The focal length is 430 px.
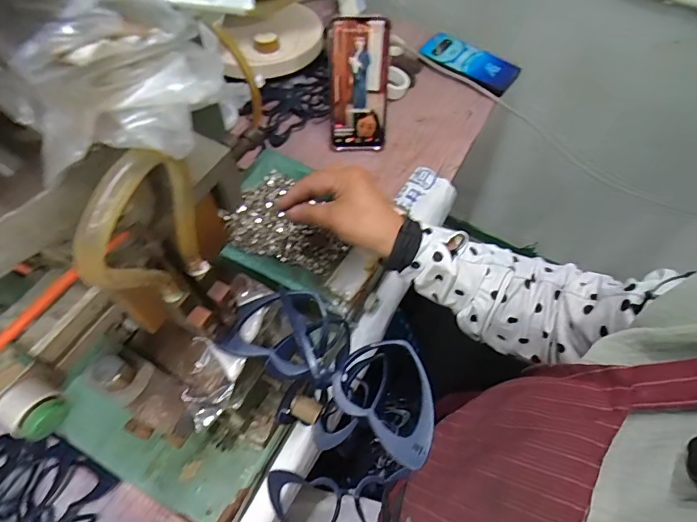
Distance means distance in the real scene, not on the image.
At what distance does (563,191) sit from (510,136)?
250 millimetres

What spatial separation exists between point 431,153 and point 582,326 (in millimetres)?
362

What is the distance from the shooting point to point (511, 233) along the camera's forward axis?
1313 mm

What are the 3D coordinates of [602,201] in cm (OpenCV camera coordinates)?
(62.1, -14.7, 106.4)

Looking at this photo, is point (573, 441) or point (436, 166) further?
point (436, 166)

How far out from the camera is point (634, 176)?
94.1 cm

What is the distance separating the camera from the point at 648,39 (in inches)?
30.69

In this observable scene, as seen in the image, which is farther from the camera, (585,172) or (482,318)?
(585,172)

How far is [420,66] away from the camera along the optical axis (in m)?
0.729

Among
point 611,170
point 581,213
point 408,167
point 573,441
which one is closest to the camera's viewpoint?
point 573,441

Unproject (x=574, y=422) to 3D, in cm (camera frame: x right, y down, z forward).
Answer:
(13.3, 9.6, 25.7)

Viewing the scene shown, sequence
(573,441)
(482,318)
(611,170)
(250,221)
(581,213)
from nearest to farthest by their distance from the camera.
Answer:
(573,441) < (482,318) < (250,221) < (611,170) < (581,213)

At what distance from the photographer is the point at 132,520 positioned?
1.278 ft

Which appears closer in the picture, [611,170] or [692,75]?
[692,75]

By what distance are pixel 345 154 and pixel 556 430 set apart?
18.08 inches

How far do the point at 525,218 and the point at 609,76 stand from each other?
441mm

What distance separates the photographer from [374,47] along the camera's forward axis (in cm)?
55.3

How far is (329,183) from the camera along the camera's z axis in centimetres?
38.3

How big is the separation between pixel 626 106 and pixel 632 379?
82.7 cm

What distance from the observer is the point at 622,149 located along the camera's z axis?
3.033 feet

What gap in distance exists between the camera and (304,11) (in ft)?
2.323

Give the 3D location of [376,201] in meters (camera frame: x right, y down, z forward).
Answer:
(0.024, -0.052, 0.375)

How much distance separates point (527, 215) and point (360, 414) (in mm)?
1079
